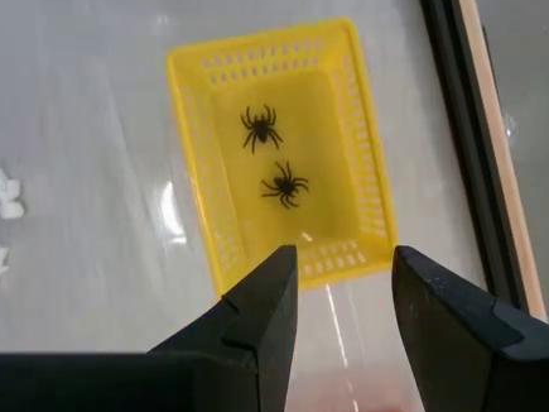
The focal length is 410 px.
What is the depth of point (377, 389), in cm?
31.3
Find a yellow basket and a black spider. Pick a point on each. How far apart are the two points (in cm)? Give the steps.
Yellow basket: pixel (277, 80), depth ~ 28.5 cm
Black spider: pixel (285, 187), depth ~ 29.3 cm
Difference in the image plane ~ 7.4 cm
Depth difference = 29.3 - 28.5 = 0.8 cm
Total distance = sqrt(difference in the image plane**2 + depth difference**2) = sqrt(7.4**2 + 0.8**2) = 7.4 cm
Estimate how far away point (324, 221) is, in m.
0.297
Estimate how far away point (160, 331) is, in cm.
29.3
